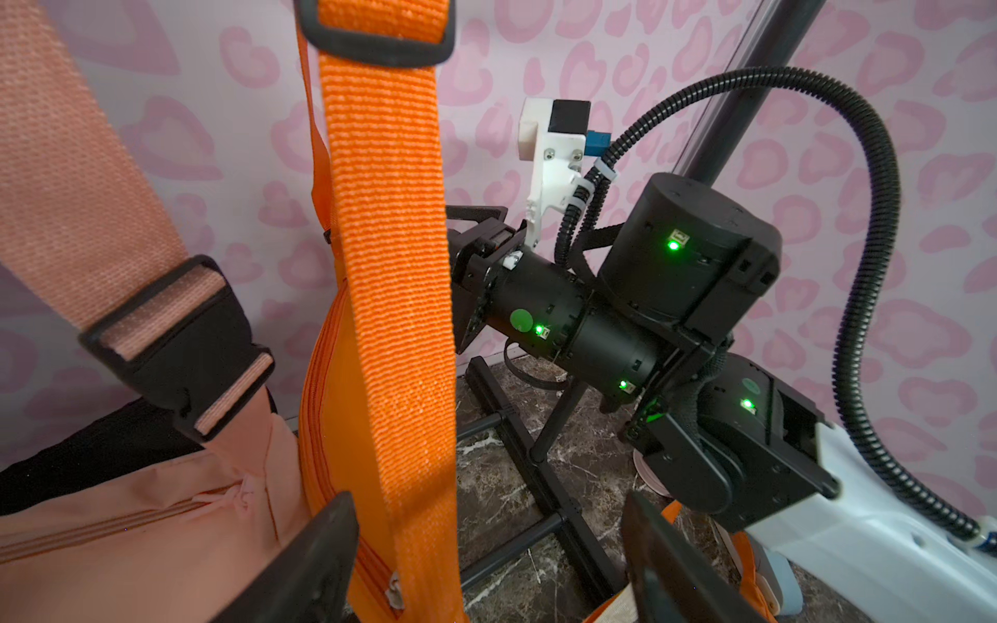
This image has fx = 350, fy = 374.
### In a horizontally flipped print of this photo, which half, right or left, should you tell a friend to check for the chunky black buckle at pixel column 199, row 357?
Right

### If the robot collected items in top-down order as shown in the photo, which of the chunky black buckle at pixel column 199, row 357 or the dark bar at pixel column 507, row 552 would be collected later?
The dark bar

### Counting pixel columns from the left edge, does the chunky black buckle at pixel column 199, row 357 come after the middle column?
No

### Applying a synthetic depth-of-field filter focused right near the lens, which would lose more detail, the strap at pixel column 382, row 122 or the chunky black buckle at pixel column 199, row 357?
The chunky black buckle

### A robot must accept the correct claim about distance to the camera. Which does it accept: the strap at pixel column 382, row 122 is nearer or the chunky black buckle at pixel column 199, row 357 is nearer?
The strap is nearer

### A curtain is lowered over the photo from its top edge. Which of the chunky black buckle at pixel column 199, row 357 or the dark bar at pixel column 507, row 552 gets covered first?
The chunky black buckle

